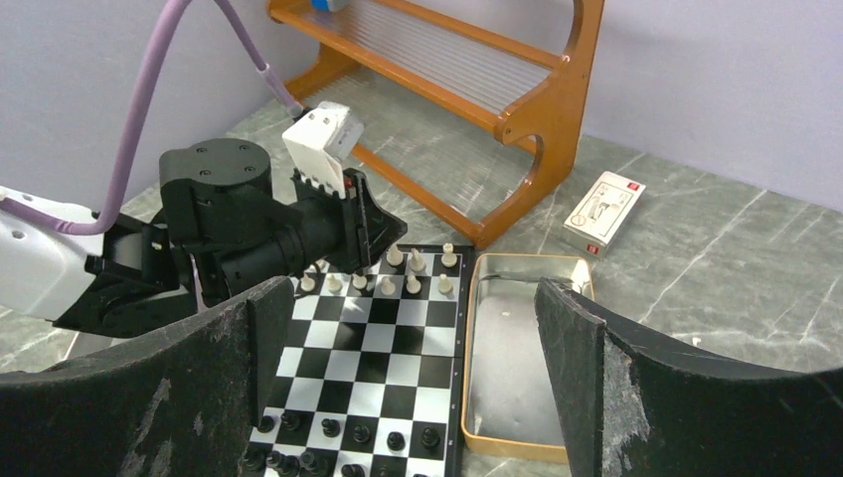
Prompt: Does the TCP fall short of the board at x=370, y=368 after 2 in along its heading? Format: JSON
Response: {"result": true}

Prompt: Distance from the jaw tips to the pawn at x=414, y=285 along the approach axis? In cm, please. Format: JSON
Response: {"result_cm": 18.7}

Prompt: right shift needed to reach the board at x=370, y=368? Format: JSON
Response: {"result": false}

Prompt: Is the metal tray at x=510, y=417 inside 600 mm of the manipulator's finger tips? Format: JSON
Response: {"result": true}

